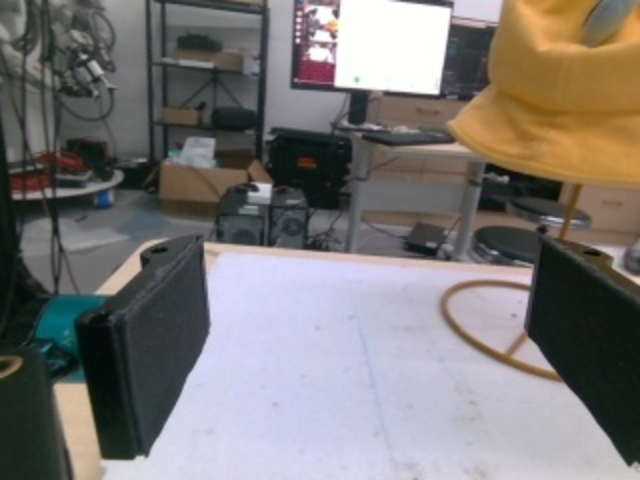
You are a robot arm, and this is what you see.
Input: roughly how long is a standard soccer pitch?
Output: About 105 meters
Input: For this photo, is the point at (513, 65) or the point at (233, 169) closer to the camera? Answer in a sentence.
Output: It's the point at (513, 65).
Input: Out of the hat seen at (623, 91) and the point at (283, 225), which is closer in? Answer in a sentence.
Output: Pretty sure it's the hat seen at (623, 91).
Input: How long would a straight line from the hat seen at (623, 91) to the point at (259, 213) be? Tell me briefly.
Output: About 4.4 ft apart.
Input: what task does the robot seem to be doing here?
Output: It looks like it's handling a yellow hat on a stand, either placing it or taking it off.
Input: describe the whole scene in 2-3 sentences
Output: Two black gripper fingers frame a white work surface with some smudges and a faint blue line on it. On the right, a yellow bucket-style hat hangs over a stand with a round ring-shaped base. Behind the table is a lab with metal shelving, cardboard boxes, a desk with a lit monitor, and dark stools.
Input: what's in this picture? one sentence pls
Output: A wrist-camera view of a white tabletop in a cluttered lab, with two black gripper fingers in front and a yellow hat on a stand at the right.
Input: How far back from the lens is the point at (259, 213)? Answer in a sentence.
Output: That's 5.0 ft.
